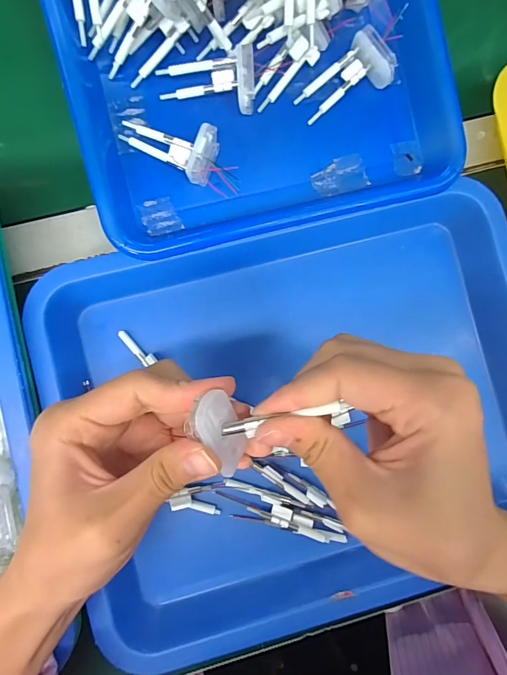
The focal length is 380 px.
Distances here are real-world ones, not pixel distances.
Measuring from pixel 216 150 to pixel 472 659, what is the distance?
1.188ft

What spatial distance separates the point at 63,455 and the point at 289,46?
0.282 meters

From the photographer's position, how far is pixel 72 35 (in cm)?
24.0

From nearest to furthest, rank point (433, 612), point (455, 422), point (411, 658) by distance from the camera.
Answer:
point (455, 422), point (411, 658), point (433, 612)

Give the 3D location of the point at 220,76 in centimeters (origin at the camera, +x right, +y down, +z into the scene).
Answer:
(-2.2, -17.6, 25.4)

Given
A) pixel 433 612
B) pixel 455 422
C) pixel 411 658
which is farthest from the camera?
pixel 433 612

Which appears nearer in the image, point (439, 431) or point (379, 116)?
point (439, 431)

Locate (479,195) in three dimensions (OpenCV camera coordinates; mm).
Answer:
(159, -100, 265)

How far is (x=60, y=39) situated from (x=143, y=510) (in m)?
0.277

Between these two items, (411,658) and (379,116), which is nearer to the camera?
(411,658)

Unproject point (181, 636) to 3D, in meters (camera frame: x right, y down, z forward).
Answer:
(-0.047, 0.196, 0.246)

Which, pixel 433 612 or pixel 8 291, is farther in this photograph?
pixel 433 612

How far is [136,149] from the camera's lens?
0.261 meters

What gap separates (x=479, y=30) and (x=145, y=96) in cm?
92.6

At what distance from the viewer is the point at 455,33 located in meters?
0.825

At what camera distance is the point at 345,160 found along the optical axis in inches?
10.80

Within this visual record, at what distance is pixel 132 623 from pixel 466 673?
20.1 centimetres

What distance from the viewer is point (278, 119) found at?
269mm

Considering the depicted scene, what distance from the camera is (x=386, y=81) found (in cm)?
26.2

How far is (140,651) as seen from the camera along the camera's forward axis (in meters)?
0.233

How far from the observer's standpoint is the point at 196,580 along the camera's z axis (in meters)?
0.269

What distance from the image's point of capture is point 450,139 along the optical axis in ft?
0.848

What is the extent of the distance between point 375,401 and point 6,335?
215 millimetres
